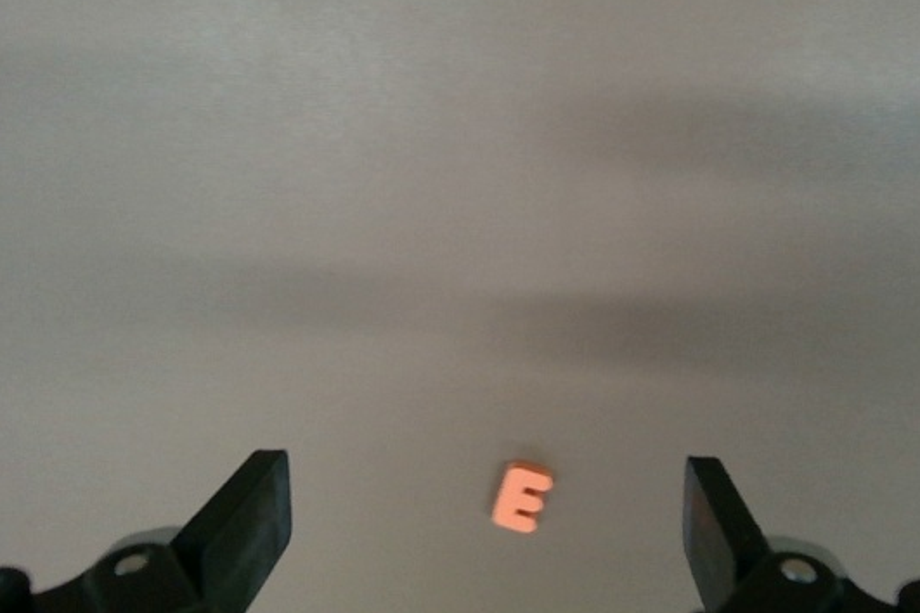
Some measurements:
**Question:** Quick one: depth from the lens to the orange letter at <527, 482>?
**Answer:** About 12.3 inches.

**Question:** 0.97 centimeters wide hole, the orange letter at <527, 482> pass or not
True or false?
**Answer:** False.

